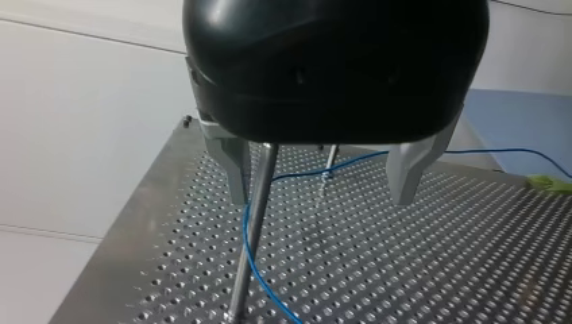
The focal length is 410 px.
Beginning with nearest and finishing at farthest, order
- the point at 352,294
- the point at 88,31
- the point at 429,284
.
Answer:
the point at 352,294
the point at 429,284
the point at 88,31

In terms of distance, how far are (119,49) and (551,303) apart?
1.12 m

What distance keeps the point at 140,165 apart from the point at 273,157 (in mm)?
1105

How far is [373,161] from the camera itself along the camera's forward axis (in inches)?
29.00

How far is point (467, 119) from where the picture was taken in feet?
3.62

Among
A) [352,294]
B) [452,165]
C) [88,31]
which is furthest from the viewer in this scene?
[88,31]

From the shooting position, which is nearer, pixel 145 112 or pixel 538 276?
pixel 538 276

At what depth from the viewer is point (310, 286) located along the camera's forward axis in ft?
1.29

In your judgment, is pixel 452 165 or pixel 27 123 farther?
pixel 27 123

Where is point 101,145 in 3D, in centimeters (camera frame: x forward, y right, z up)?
(124.4, -57.1, 9.0)

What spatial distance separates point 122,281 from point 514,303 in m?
0.39

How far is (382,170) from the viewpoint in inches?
27.56

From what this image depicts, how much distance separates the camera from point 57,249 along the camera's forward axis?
1326 millimetres

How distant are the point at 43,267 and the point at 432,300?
122.5 cm

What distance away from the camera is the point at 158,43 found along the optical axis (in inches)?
44.52

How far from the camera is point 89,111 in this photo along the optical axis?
1196mm

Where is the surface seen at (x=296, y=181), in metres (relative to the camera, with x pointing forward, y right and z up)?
(0.594, 0.008, -0.010)

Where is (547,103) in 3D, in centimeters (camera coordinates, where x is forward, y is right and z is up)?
(123.7, 77.1, 21.5)

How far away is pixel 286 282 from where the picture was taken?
38.7 cm

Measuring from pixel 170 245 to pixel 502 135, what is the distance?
92.5cm

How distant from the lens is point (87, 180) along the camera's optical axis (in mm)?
1291

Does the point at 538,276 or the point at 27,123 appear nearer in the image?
the point at 538,276

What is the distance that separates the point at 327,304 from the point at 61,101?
1.11 meters
